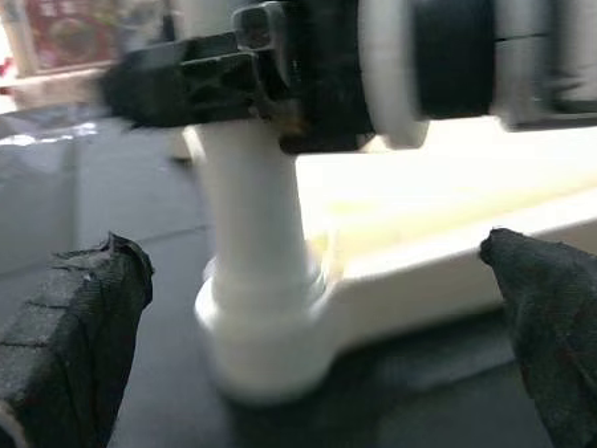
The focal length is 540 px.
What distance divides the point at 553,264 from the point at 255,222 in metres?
0.125

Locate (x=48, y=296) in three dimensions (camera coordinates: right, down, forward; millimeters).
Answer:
(-34, 10, 74)

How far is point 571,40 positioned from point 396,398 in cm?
14.5

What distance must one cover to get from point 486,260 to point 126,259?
0.068 metres

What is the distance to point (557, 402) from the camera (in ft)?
0.268

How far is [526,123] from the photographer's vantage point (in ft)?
0.466

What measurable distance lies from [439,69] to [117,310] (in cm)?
10.3

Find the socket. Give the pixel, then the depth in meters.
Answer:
(260, 339), 0.209 meters

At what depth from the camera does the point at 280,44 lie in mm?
138

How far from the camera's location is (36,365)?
6.3cm

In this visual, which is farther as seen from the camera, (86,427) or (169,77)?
(169,77)

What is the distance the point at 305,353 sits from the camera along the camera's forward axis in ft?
0.709

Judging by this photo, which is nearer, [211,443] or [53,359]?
[53,359]

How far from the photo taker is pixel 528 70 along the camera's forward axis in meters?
0.133

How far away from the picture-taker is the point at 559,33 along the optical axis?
0.413 feet

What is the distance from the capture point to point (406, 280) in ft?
0.761

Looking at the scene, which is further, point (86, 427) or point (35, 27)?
point (35, 27)

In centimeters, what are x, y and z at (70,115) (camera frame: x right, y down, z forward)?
(-31.2, -14.8, 73.0)
